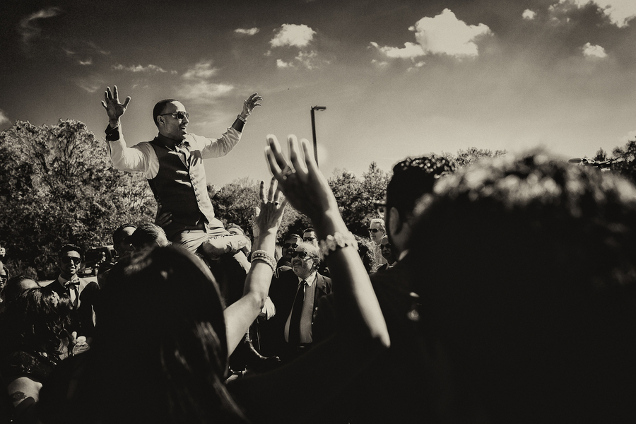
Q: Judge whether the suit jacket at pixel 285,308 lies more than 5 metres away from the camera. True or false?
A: False.
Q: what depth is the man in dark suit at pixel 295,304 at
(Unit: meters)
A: About 3.83 metres.
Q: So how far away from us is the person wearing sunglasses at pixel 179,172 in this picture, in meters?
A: About 2.88 metres.
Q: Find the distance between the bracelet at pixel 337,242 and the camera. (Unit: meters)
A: About 1.21 metres.
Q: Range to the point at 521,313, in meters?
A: About 0.95 metres.
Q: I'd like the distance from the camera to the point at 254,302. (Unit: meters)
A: About 1.54 metres.
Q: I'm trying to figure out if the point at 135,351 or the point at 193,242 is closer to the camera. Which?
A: The point at 135,351.
